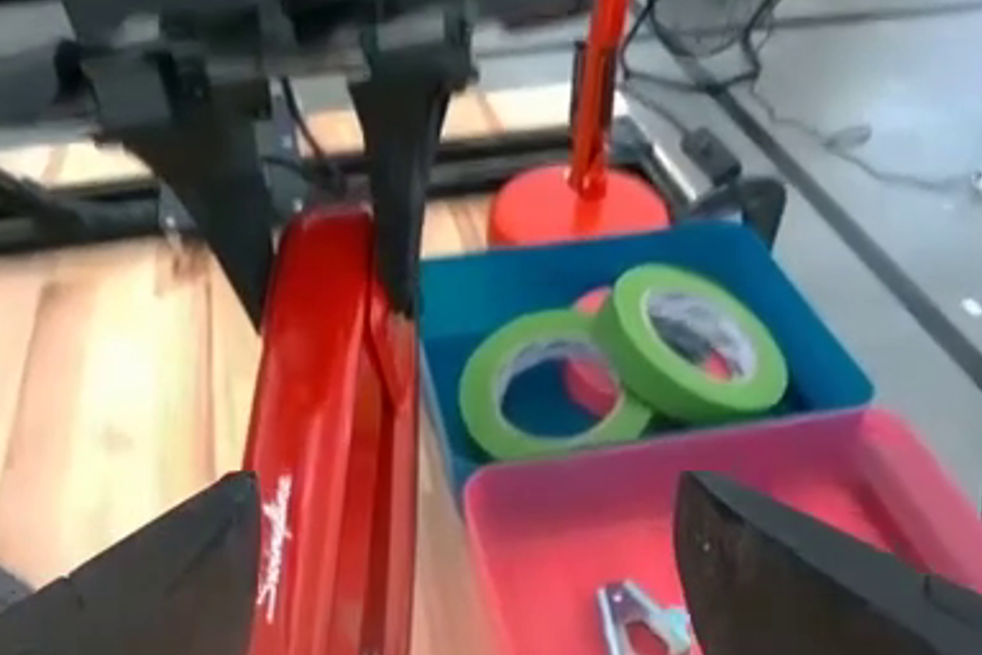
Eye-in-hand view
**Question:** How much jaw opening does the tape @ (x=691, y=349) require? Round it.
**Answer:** roughly 12 centimetres

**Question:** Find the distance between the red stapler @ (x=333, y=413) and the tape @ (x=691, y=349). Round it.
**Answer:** About 35 centimetres.

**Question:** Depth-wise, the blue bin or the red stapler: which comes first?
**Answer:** That would be the red stapler.

